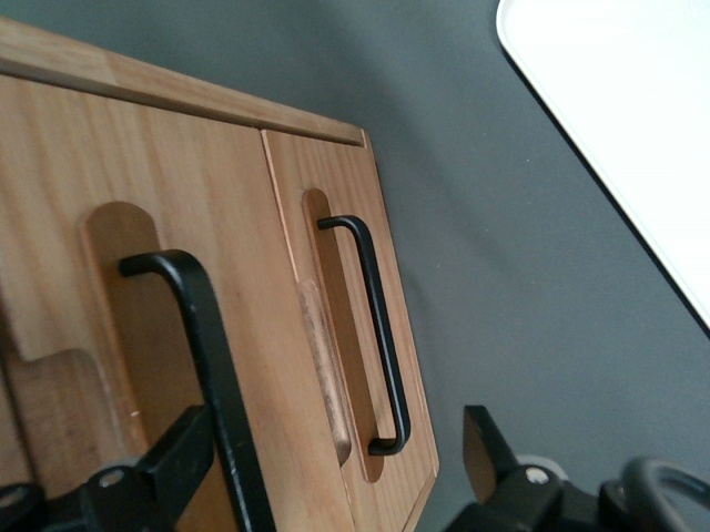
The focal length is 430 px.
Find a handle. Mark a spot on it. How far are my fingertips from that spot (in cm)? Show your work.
Where the fingertips would meet: at (333, 413), depth ≈ 15.5 cm
Handle: at (181, 270), depth ≈ 14.3 cm
Forward = object depth − fingertip depth = 14.3 − 15.5 = -1.2 cm
Right of the fingertips ≈ -5.0 cm
Down from the fingertips ≈ -5.2 cm
Distance = √(forward² + right² + down²) = √((-1.2)² + (-5.0)² + (-5.2)²) = 7.3 cm
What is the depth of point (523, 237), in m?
0.36
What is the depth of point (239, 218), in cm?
22.0
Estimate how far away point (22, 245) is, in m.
0.13
